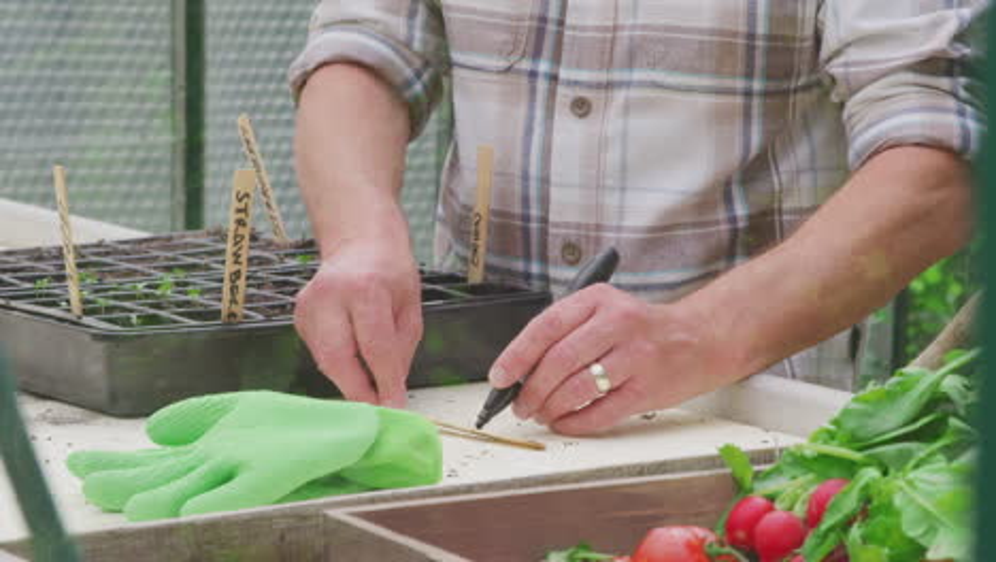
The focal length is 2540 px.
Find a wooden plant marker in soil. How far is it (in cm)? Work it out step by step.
Location: (237, 245)
Edge pixels: (230, 322), (245, 171)
Span in the image = sqrt((245 - 230)^2 + (322 - 171)^2) = 152 px
True span ≈ 10.7 cm
Depth = focal length * true span / span in the image = 2540 * 10.7 / 152 = 178.8 cm
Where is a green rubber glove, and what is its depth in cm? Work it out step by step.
Location: (258, 456)
Edge pixels: (75, 473), (437, 439)
Span in the image = sqrt((437 - 75)^2 + (473 - 439)^2) = 364 px
True span ≈ 21.7 cm
Depth = focal length * true span / span in the image = 2540 * 21.7 / 364 = 151.4 cm
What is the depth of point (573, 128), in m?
2.106
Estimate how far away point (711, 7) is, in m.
2.030
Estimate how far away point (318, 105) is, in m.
2.182
